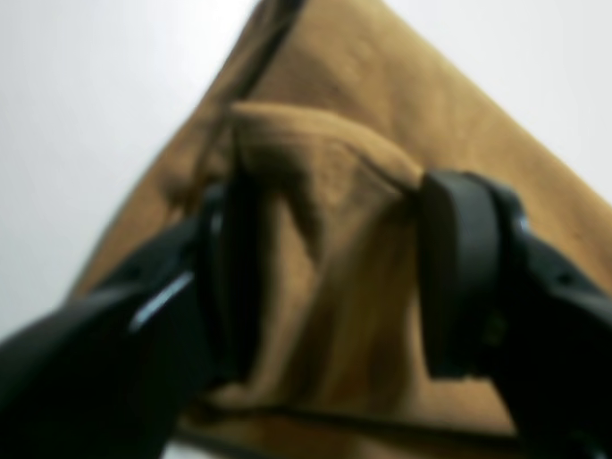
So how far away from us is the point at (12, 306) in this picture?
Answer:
10.1 centimetres.
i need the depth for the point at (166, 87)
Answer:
The camera is 11.8 centimetres from the point at (166, 87).
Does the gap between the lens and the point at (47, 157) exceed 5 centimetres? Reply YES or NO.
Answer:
YES
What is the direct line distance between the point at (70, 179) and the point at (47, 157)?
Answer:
That's roughly 0.6 centimetres.
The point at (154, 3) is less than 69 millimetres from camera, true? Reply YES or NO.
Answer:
NO
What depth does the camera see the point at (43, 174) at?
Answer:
Looks like 10.5 centimetres.
